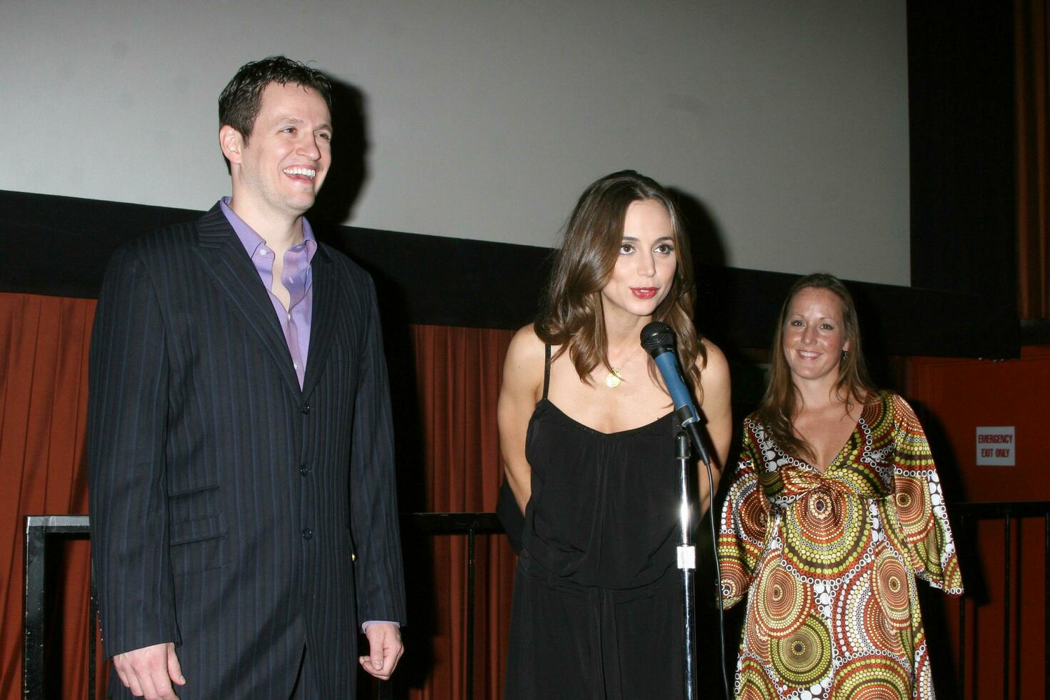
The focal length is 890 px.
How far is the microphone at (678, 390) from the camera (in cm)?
162.4
